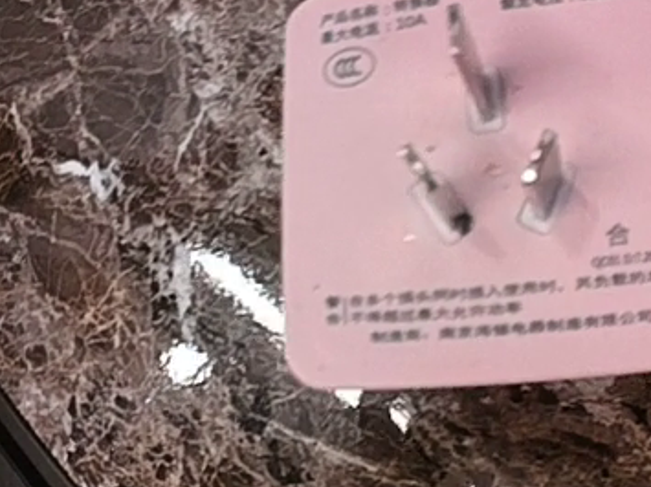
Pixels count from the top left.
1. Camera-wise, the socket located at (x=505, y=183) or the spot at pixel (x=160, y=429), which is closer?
The socket located at (x=505, y=183).
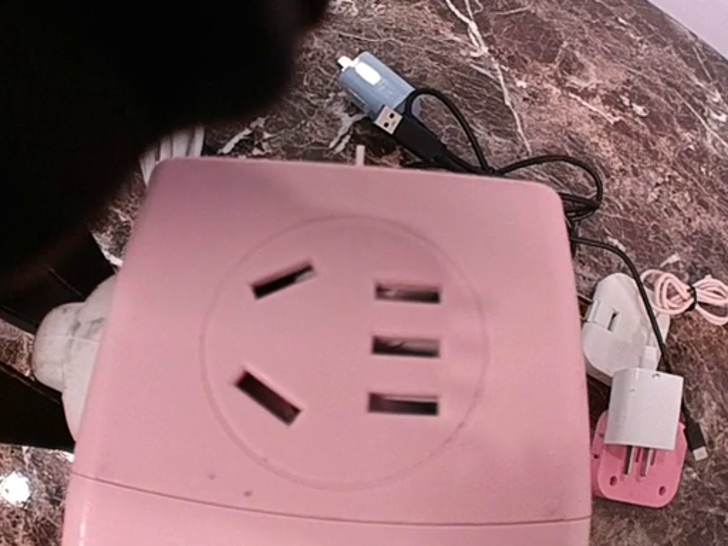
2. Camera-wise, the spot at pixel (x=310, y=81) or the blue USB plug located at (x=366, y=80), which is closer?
The blue USB plug located at (x=366, y=80).
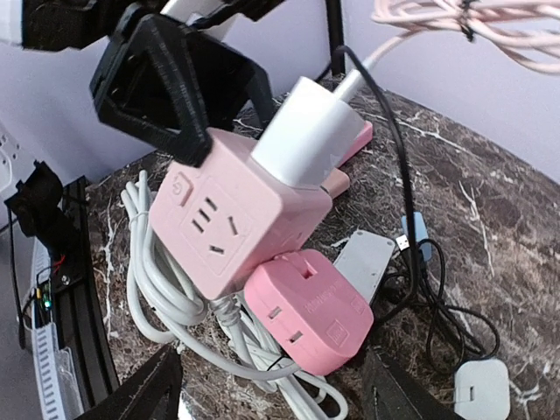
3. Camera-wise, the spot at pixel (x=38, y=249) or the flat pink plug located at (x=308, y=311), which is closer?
The flat pink plug located at (x=308, y=311).
